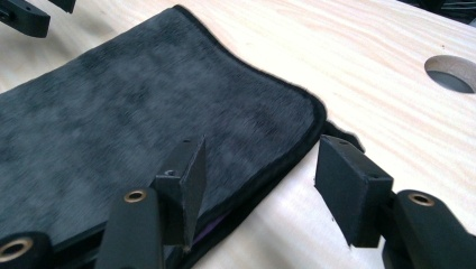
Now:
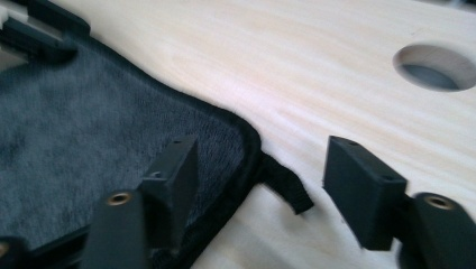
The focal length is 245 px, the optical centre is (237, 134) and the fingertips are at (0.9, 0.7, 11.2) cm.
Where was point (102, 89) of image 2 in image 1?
[199, 59]
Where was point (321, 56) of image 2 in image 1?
[367, 56]
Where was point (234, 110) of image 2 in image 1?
[305, 88]
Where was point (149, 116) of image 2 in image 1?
[241, 84]
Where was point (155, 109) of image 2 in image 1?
[245, 79]
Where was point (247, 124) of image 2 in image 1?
[315, 99]
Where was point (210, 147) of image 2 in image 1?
[290, 111]
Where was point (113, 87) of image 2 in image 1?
[208, 60]
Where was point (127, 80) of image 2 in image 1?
[218, 55]
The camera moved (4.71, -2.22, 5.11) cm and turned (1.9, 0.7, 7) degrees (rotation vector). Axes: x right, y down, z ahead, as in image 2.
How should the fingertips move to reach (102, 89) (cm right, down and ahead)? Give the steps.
In image 1: (199, 59)
Lens distortion: small
With the camera's turn undone = (199, 59) rotated by (-1.9, -0.7, -7) degrees = (188, 73)
Shift in x = 188 - 102 = 86 px
Pixels from centre = 188 - 237 = -49 px
Depth = (focal length * move right - pixels from centre * move ahead) / shift = (245 * 4.71 - (-49) * 5.11) / 86 = (1153.95 - (-250.39)) / 86 = 1404.34 / 86 = 16.3 cm
Right of the camera = (x - centre x) * depth / focal length = (102 - 237) * 16.3 / 245 = -9.0 cm
Down from the camera = (y - centre y) * depth / focal length = (89 - 134) * 16.3 / 245 = -3.0 cm
From the fingertips = (right, down, depth) - fingertips = (-9.0, -3.0, 16.3) - (0.9, 0.7, 11.2) = (-9.9, -3.7, 5.1) cm
Would the fingertips close on that exact spot? no
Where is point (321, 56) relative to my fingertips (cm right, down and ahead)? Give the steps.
In image 1: (367, 56)
Lens distortion: small
With the camera's turn undone = (367, 56) rotated by (-1.9, -0.7, -7) degrees = (352, 51)
Shift in x = 352 - 321 = 31 px
Pixels from centre = 352 - 237 = 115 px
Depth = (focal length * move right - pixels from centre * move ahead) / shift = (245 * 4.71 - 115 * 5.11) / 31 = (1153.95 - 587.65) / 31 = 566.3 / 31 = 18.3 cm
Right of the camera = (x - centre x) * depth / focal length = (321 - 237) * 18.3 / 245 = 6.3 cm
Down from the camera = (y - centre y) * depth / focal length = (56 - 134) * 18.3 / 245 = -5.8 cm
From the fingertips = (right, down, depth) - fingertips = (6.3, -5.8, 18.3) - (0.9, 0.7, 11.2) = (5.4, -6.5, 7.1) cm
Would the fingertips close on that exact spot? no
